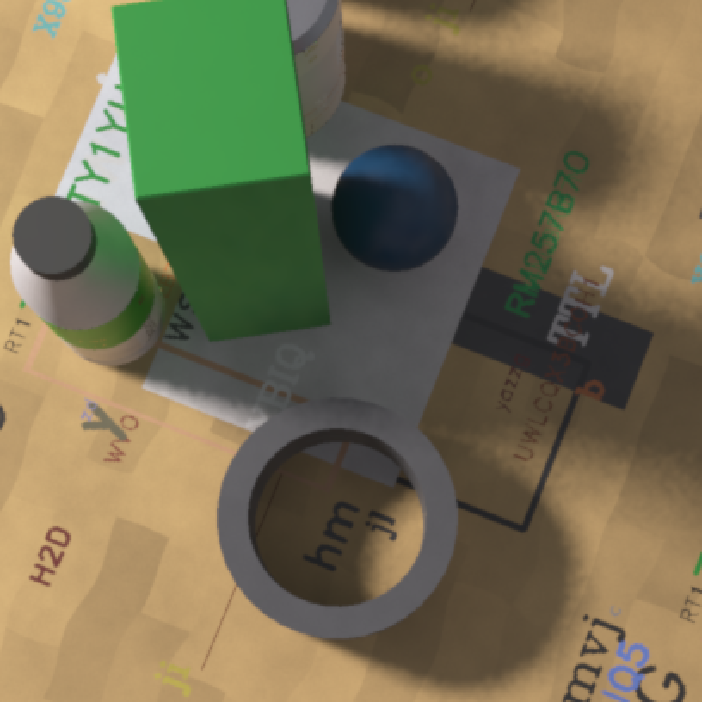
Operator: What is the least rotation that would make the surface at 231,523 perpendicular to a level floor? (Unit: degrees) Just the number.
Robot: 90
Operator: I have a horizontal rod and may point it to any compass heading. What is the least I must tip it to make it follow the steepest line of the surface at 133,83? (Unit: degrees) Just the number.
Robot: 0
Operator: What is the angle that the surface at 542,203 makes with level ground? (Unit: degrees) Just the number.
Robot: 0
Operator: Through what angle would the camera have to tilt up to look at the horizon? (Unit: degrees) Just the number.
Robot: 80
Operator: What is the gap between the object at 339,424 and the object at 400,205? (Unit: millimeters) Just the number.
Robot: 62
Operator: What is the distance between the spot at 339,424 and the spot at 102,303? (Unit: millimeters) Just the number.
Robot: 119
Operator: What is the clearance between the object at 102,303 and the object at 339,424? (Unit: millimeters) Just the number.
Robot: 68
